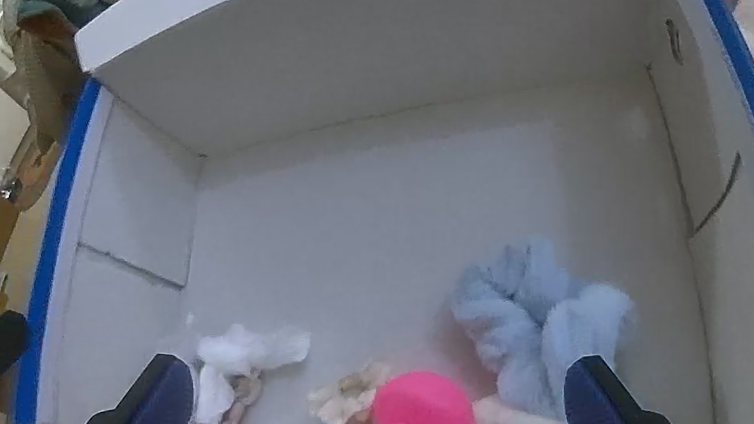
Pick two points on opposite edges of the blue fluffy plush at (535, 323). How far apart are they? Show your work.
Physical size: about 5.5 cm
Edges: (496, 382), (568, 275)
Size in pixels = sqrt((568 - 496)^2 + (382 - 275)^2) = 129 px
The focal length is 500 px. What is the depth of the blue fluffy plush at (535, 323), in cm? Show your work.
Distance from the camera = focal length * physical size / size in pixels = 500 * 5.5 / 129 = 21.3 cm
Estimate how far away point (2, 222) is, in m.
1.709
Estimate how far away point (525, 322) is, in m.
0.205
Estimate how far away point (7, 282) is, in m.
1.538
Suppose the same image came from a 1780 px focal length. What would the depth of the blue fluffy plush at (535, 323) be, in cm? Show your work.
Distance from the camera = focal length * physical size / size in pixels = 1780 * 5.5 / 129 = 75.9 cm
